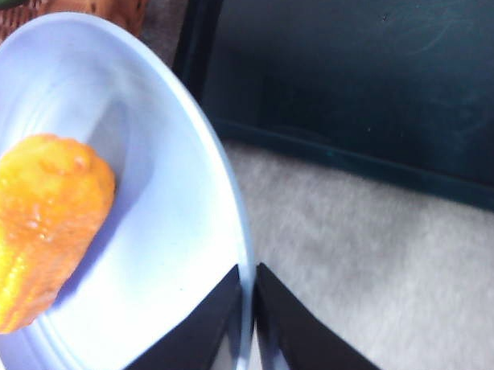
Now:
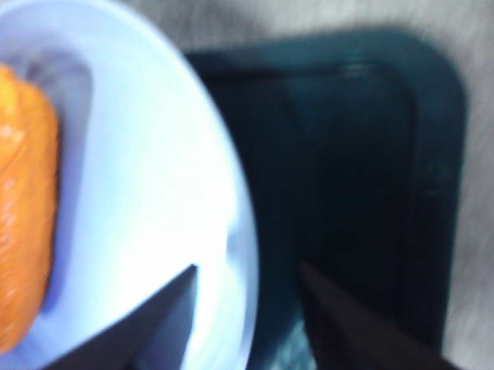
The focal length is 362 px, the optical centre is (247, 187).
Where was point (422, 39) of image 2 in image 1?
out of view
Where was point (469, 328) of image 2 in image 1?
out of view
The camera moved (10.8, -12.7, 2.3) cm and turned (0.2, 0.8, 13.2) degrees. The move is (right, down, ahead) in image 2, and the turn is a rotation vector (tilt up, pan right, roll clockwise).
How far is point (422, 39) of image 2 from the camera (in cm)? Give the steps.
In image 1: out of view, so can't triangulate
Depth ~ 10.4 cm
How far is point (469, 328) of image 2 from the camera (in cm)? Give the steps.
In image 1: out of view, so can't triangulate
Depth ~ 10.7 cm
